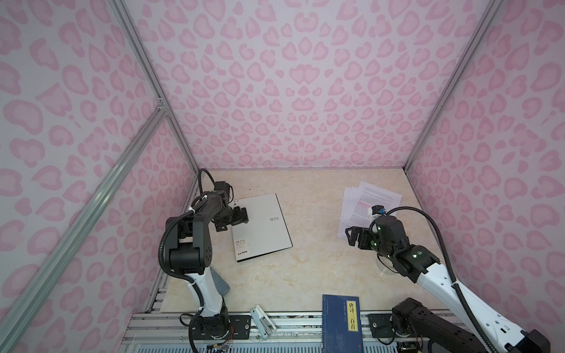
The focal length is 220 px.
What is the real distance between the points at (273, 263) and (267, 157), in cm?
56.6
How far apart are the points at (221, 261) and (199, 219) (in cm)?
44.7
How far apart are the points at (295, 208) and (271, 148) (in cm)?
34.2
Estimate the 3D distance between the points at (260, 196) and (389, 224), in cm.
67.4
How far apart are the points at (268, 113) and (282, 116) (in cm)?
6.6
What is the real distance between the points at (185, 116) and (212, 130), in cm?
12.8
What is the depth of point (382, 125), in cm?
106.5
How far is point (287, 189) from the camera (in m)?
1.140
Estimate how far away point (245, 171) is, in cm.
123.4
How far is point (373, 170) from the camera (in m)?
1.237
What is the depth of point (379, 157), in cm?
121.8
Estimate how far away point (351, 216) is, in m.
1.037
